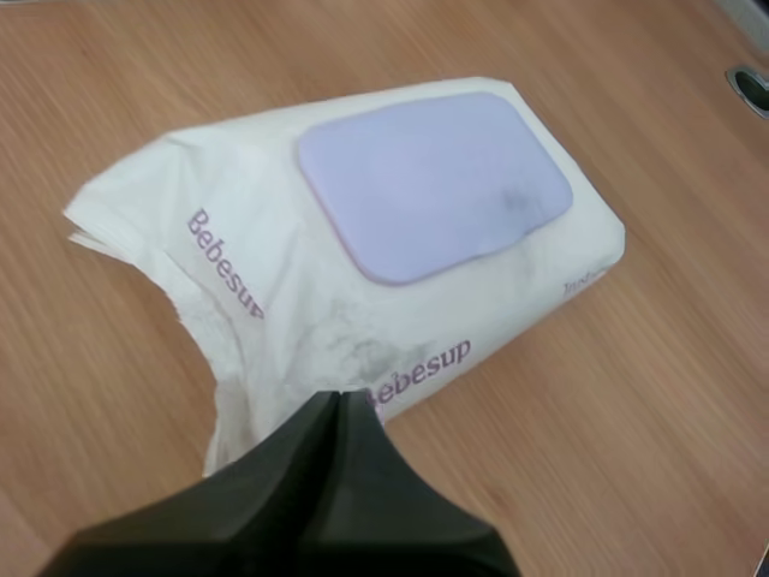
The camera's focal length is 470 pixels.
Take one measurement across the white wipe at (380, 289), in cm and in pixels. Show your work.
Real span ≈ 12.2 cm
Opposite edges: (277, 109), (438, 390)
Span in pixels = sqrt((438 - 277)^2 + (390 - 109)^2) = 324 px
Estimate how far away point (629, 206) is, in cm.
34.1
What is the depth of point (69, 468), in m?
0.165
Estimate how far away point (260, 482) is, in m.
0.071
